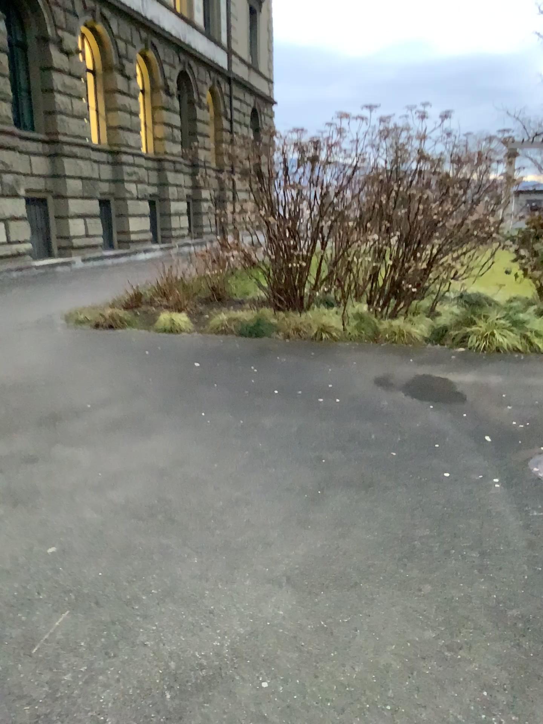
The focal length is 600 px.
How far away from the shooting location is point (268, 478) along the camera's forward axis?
3531 mm

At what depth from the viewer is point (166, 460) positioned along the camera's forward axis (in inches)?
146

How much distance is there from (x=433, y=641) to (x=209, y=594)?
34.7 inches

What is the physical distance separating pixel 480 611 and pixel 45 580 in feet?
5.81

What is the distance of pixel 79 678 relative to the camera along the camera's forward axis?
1971mm

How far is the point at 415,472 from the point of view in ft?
11.9

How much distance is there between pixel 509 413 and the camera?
461cm

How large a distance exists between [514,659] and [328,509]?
1.22 metres

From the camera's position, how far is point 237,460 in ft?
12.3

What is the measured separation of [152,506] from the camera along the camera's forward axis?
3129mm

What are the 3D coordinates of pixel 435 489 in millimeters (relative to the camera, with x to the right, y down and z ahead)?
(938, 767, 3400)

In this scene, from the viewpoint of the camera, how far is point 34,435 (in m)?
4.04

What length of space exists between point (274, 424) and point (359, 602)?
2055 mm

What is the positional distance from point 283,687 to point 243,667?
0.53 ft

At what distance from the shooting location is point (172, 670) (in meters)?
2.02

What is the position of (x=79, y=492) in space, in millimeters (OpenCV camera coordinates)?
(-1039, 751, 3258)

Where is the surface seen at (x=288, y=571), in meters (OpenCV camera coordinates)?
(0.08, 0.94, 2.60)

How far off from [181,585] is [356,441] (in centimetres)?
192
